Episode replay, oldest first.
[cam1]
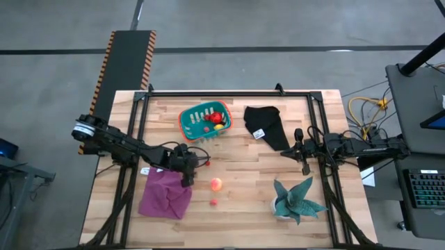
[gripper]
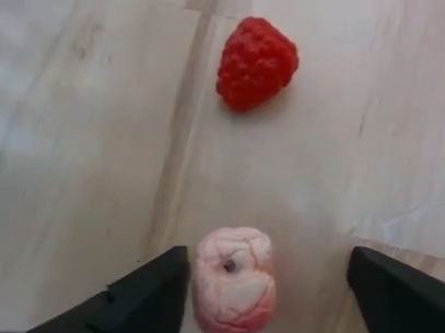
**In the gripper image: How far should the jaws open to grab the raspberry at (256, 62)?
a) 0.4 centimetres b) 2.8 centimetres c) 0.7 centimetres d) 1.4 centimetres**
b

